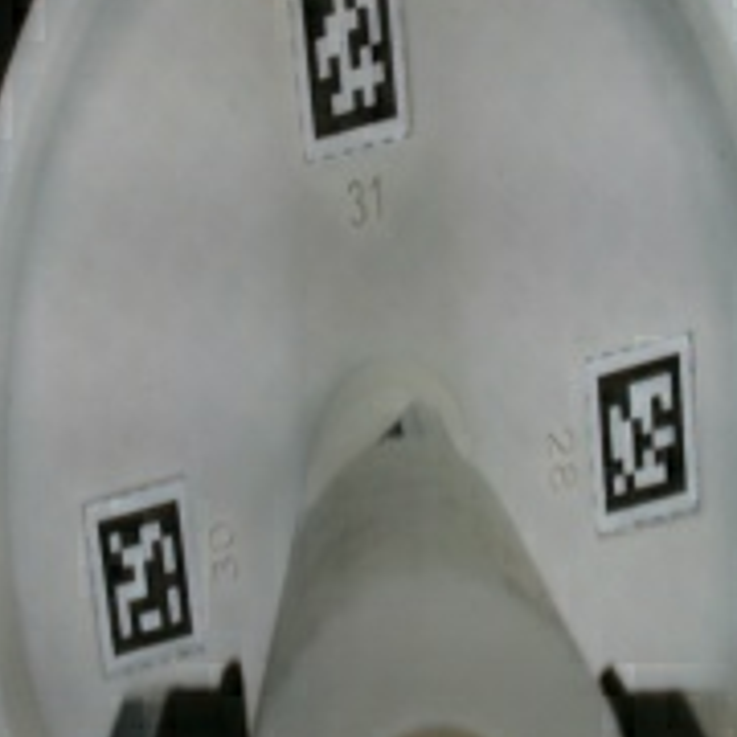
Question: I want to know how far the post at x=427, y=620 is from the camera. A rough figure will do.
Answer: 7 centimetres.

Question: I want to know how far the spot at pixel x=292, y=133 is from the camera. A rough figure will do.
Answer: 15 centimetres.

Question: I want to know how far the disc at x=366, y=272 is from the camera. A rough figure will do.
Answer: 16 centimetres.

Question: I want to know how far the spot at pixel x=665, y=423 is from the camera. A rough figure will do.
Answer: 16 centimetres.

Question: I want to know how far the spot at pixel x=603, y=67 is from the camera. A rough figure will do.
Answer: 15 centimetres.

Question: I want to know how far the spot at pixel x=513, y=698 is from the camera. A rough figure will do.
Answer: 7 centimetres.

